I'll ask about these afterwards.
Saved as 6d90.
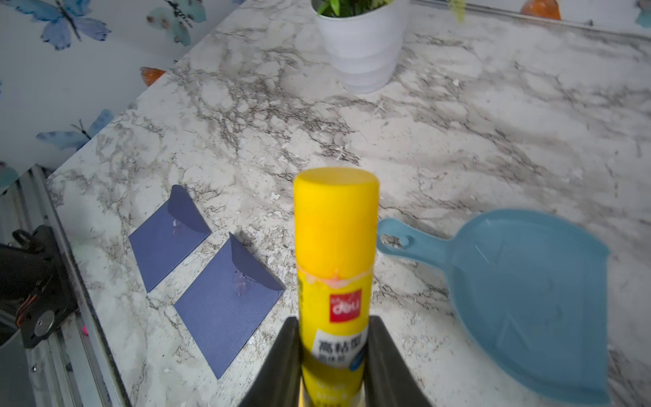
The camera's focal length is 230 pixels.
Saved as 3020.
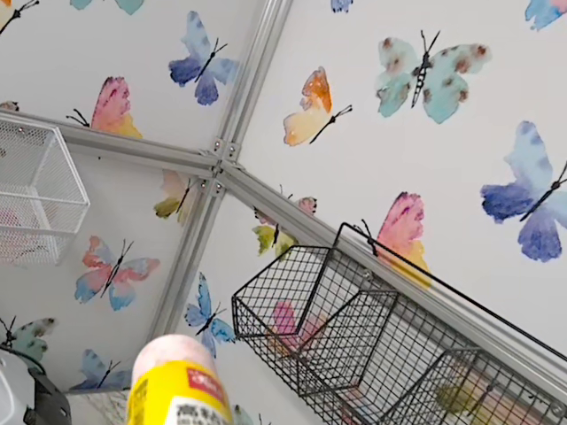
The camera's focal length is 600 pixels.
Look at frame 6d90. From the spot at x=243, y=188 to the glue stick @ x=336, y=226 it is 12.7 inches.
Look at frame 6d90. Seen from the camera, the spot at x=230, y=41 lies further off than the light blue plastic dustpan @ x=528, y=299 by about 12.9 inches.
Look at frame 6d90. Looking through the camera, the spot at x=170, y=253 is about 12.9 inches away.
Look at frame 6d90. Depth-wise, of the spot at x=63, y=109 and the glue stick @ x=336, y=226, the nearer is the glue stick @ x=336, y=226.
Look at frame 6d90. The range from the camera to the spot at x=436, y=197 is 10.8 inches.
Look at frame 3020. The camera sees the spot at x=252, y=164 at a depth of 38.1 inches.
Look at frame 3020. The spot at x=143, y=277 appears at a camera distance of 39.6 inches.
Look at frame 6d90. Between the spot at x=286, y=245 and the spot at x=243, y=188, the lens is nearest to the spot at x=286, y=245.
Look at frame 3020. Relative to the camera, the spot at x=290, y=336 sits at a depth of 33.3 inches.
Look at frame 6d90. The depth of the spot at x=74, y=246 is 14.9 inches.
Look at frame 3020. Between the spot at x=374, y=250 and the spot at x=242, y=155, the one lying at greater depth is the spot at x=242, y=155.
